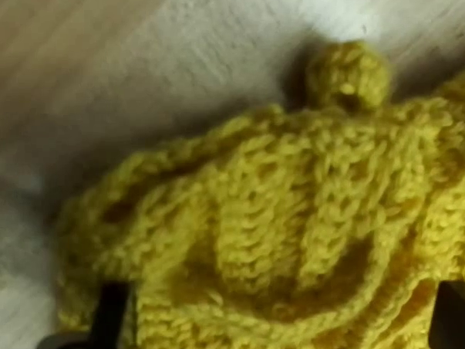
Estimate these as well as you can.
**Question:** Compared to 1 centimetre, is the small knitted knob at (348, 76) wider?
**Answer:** Yes

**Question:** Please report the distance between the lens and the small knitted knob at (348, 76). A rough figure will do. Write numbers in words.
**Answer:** Fourteen centimetres

